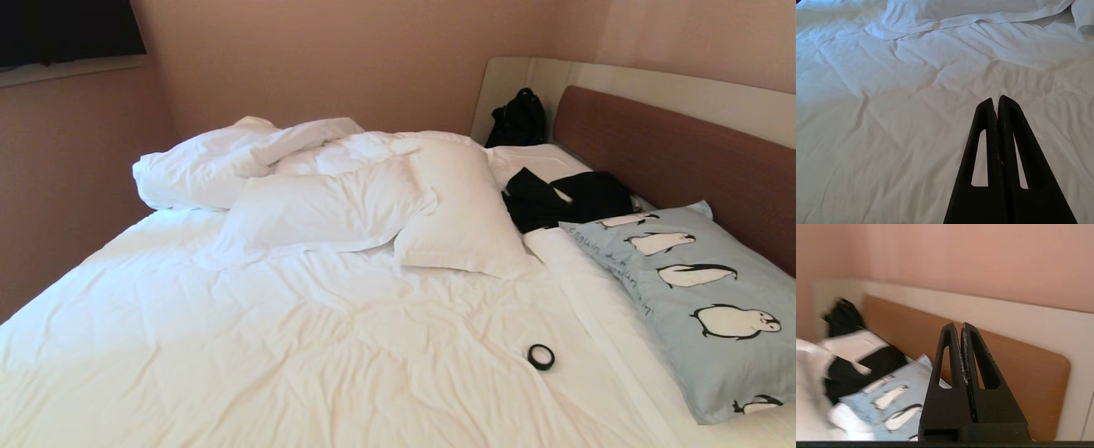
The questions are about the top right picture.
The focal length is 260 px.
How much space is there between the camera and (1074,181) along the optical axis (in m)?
0.418

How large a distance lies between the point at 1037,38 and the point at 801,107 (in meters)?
0.668

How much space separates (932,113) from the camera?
0.571m

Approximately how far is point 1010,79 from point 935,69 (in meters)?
0.200

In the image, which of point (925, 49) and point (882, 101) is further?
point (925, 49)

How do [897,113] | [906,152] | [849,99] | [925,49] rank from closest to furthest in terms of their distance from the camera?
1. [906,152]
2. [897,113]
3. [849,99]
4. [925,49]

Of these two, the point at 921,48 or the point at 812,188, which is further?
the point at 921,48

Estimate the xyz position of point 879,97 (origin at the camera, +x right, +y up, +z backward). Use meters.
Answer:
(-0.151, 0.033, -0.631)

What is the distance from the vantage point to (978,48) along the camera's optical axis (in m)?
0.766

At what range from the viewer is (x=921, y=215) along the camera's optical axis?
16.87 inches

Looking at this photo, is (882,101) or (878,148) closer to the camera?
(878,148)

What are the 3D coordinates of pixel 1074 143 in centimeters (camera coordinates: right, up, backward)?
(24.6, -6.0, -47.0)

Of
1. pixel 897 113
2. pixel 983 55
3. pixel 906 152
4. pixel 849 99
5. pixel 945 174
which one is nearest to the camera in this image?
pixel 945 174

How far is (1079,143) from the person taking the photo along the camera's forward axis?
1.538 feet

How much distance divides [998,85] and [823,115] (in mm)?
406

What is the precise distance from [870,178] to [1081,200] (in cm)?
36.3

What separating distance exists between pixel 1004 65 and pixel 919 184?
0.396 meters

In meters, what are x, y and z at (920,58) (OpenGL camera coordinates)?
(-0.068, 0.153, -0.754)

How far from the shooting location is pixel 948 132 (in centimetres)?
52.4

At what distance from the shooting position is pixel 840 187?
1.547 ft

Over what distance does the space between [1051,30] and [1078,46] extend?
0.123 metres

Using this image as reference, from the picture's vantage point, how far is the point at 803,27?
3.130ft

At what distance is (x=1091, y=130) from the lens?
491 mm
